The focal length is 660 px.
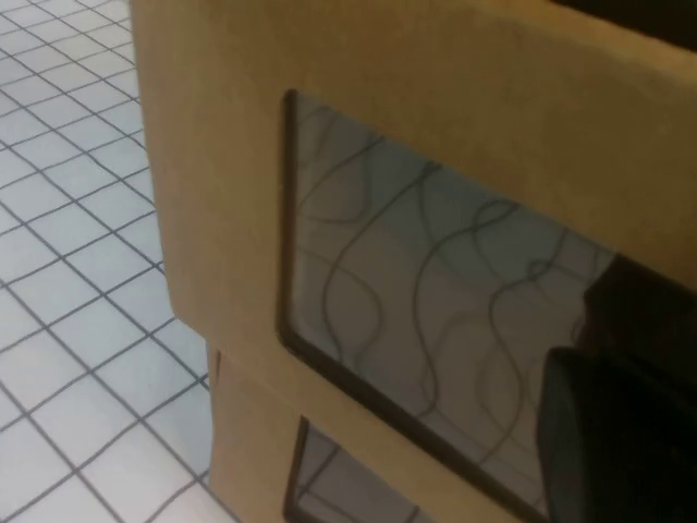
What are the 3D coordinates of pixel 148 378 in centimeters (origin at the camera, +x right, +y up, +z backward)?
(-11.2, -6.4, -38.6)

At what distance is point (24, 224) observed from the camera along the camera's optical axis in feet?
1.575

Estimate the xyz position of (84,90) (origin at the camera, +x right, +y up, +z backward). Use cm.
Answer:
(-23.9, 16.7, -62.1)

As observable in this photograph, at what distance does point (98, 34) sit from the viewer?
707 mm

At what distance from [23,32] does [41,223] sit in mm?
331

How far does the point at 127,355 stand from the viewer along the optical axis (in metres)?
0.398

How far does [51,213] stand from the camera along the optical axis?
0.492 m

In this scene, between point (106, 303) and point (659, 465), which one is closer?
point (659, 465)

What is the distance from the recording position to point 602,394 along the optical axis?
91mm

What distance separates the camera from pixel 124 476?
341 mm

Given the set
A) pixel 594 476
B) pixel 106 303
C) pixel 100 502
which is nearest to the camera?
pixel 594 476

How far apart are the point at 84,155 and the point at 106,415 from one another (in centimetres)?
26.5

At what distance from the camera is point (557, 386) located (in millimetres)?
103

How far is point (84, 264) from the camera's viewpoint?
0.453 meters

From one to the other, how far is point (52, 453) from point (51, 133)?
320mm

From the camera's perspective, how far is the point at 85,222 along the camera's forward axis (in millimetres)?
486

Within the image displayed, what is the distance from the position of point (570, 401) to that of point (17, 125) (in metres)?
0.588

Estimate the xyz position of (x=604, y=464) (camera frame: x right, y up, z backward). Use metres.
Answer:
(0.028, -0.021, -0.071)

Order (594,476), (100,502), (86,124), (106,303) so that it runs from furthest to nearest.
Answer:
1. (86,124)
2. (106,303)
3. (100,502)
4. (594,476)

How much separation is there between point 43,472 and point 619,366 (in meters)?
0.320

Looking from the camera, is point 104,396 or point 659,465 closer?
point 659,465

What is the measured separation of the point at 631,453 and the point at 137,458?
0.318 meters

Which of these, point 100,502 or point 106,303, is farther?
point 106,303
